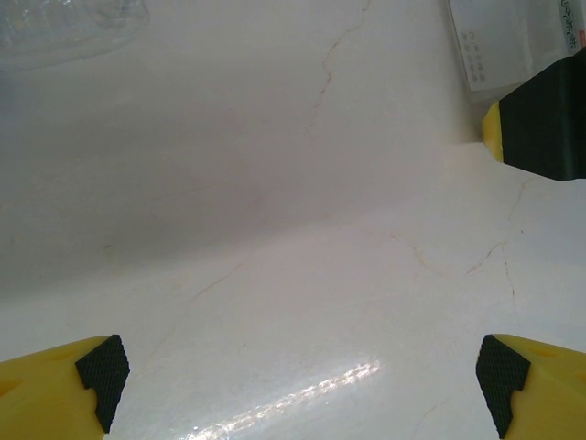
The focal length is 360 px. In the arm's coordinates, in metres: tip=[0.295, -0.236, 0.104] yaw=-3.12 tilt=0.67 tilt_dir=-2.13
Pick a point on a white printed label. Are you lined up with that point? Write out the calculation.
White printed label: pixel (508, 41)
Where the gripper would land if lowered vertically: (228, 309)
Error right in the image ≈ 0.201 m
Error up in the image ≈ 0.176 m
Image right, in the arm's axes = (cos(yaw), sin(yaw)) = (cos(-3.12), sin(-3.12)) = (-1.000, -0.022)
Image up, in the arm's axes = (-sin(yaw), cos(yaw)) = (0.022, -1.000)
Move = error right · image right + error up · image up = 0.201 · (-1.000, -0.022) + 0.176 · (0.022, -1.000) = (-0.197, -0.180) m
New position = tip + move = (0.295, -0.236) + (-0.197, -0.180) = (0.098, -0.416) m
Length of the move = √((-0.197)² + (-0.180)²) = 0.267 m
Lined up (within 0.02 m)? 0.267 ≥ 0.02, so no
